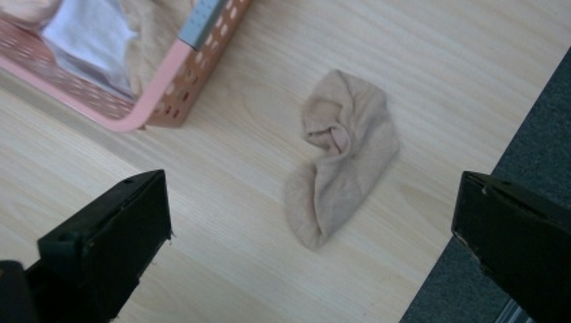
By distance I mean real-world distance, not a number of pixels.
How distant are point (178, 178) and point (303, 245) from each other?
0.123 meters

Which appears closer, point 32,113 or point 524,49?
point 524,49

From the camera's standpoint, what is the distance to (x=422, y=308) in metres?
0.962

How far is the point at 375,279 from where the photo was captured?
24.9 centimetres

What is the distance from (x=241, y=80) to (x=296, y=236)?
5.59 inches

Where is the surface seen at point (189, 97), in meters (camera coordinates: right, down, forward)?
(-0.076, -0.051, 0.233)

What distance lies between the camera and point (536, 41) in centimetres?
23.8

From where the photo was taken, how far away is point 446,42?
241mm

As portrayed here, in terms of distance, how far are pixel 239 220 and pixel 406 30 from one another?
0.213 meters

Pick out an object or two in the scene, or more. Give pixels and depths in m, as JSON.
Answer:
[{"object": "pink basket", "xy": [155, 101], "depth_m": 0.168}, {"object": "beige sock", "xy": [344, 155], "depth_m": 0.247}]

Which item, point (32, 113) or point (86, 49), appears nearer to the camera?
point (86, 49)

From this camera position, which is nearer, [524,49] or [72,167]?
[524,49]

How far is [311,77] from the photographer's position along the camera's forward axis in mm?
247

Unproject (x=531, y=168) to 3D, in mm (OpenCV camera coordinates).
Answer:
(763, 24, 899)

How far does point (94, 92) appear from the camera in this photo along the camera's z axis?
21.4 centimetres

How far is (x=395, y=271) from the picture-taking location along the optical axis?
248 mm

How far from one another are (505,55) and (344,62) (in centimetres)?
13.2

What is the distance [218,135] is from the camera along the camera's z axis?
25.3cm
